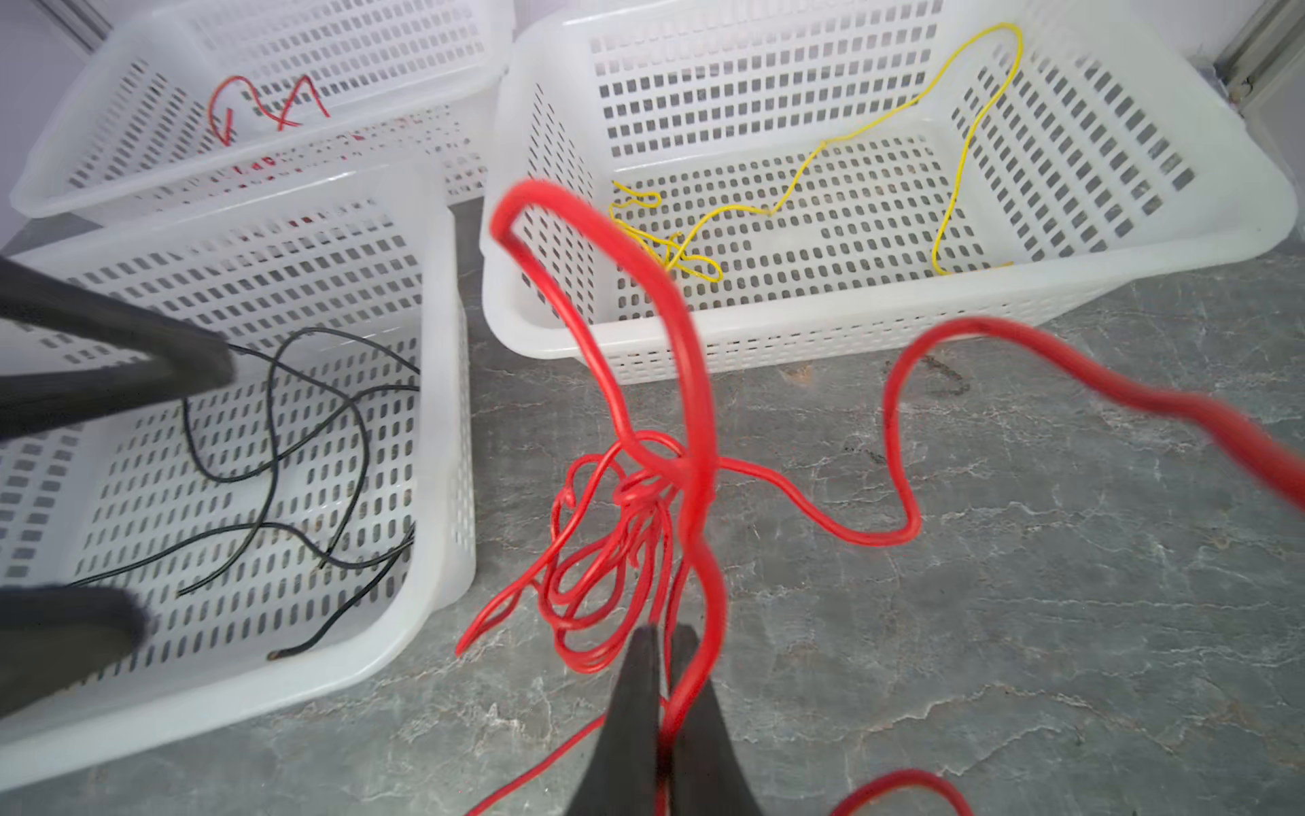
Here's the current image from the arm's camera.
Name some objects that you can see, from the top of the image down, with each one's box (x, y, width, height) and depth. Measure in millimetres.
white plastic basket: [482, 0, 814, 382], 245 mm
white plastic basket: [11, 0, 504, 224], 377 mm
white plastic basket: [0, 166, 474, 623], 302 mm

